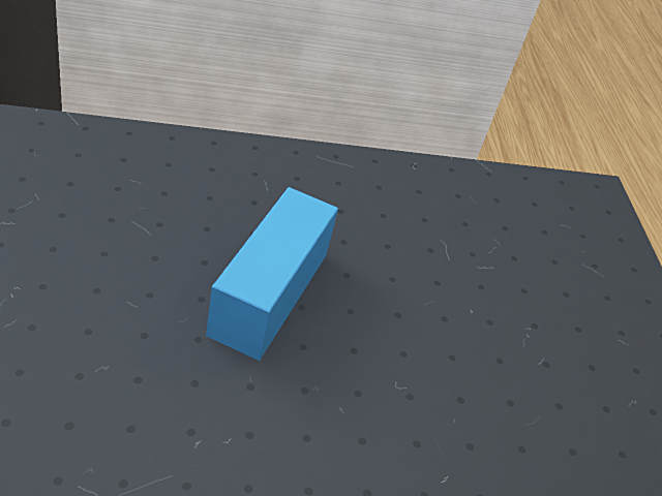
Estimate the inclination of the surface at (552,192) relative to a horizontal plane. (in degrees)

0

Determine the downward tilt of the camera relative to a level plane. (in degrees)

44

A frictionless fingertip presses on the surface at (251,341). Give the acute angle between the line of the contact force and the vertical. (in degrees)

90

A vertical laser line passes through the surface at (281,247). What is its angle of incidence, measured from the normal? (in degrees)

0

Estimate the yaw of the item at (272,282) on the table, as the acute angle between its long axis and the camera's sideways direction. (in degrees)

67

